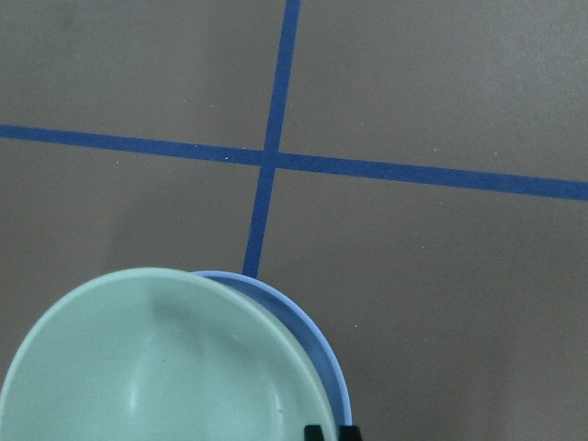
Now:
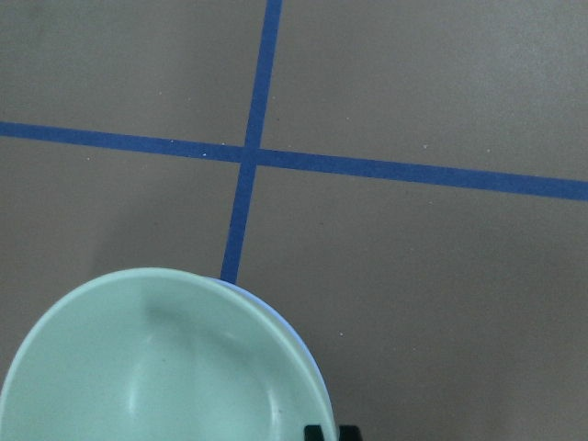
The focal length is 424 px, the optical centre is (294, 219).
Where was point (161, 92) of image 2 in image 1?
[185, 99]
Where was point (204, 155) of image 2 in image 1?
[226, 159]
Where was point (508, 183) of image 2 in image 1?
[515, 184]
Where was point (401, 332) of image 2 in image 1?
[412, 325]
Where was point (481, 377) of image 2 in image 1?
[489, 367]
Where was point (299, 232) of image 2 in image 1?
[315, 231]
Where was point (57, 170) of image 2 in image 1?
[88, 173]
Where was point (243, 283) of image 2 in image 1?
[264, 278]
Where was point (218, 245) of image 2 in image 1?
[239, 243]
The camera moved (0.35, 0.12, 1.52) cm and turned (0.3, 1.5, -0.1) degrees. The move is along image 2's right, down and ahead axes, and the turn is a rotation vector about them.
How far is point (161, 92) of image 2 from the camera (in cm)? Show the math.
Match in image 1: (185, 99)
Lens distortion: small
With the camera's turn undone = (185, 99) rotated by (-0.3, -1.5, 0.1) degrees = (173, 100)
Disparity in x = 173 - 161 = 12 px
Pixels from centre = 173 - 294 = -121 px
Depth = (focal length * move right - pixels from centre * move ahead) / disparity = (424 * 0.35 - (-121) * 1.52) / 12 = (148.4 - (-183.92)) / 12 = 332.32 / 12 = 27.7 cm
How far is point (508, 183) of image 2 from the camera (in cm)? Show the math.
Match in image 1: (515, 184)
Lens distortion: small
With the camera's turn undone = (515, 184) rotated by (-0.3, -1.5, 0.1) degrees = (501, 187)
Disparity in x = 501 - 508 = -7 px, too small to triangulate
Depth by eye ≈ 22.1 cm
